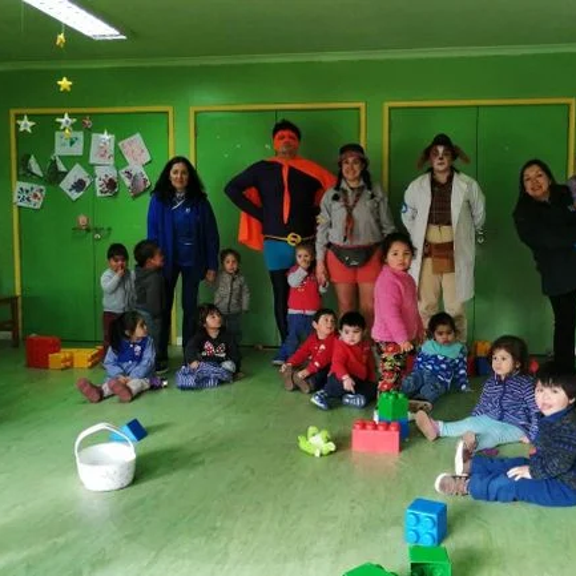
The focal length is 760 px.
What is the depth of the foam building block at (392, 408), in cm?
391.4
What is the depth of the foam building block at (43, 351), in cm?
555.1
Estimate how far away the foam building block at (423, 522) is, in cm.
262.5
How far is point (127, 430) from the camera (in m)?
3.790
